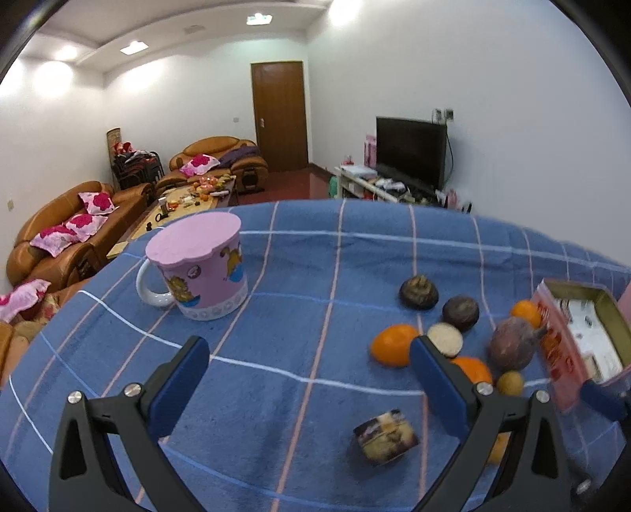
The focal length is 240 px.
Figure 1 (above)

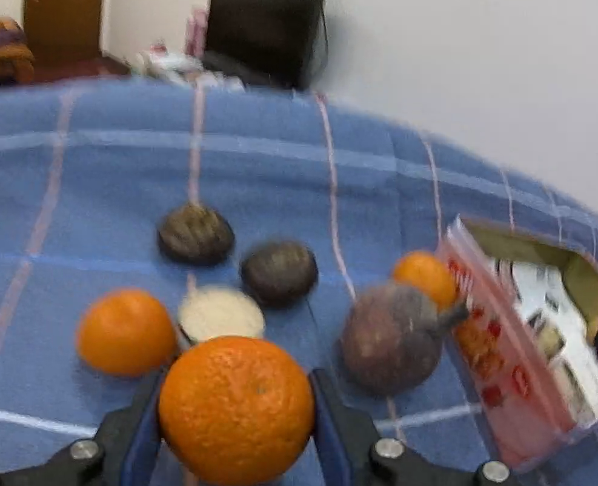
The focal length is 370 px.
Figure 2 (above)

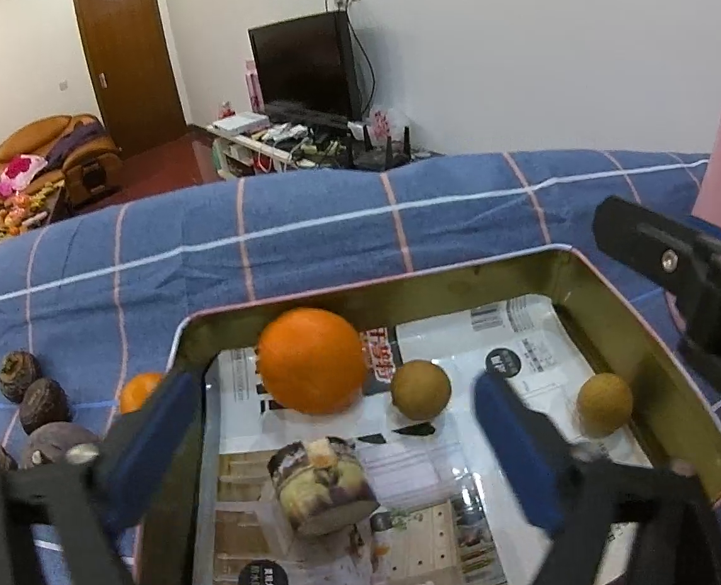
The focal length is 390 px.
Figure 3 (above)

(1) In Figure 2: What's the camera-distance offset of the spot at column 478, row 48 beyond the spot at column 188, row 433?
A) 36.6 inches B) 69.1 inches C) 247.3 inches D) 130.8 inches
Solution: A)
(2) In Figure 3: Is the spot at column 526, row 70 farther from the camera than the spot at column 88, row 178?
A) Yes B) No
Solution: B)
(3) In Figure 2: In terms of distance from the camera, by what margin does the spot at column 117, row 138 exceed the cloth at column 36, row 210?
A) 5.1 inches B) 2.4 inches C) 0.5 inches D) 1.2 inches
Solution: D)
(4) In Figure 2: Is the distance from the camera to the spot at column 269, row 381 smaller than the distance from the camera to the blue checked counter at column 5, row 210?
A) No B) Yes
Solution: B)
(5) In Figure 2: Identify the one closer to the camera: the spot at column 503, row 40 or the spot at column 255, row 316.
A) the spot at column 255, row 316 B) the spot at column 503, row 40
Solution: A)
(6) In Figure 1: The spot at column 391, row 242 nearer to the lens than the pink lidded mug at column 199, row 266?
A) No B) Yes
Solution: A)
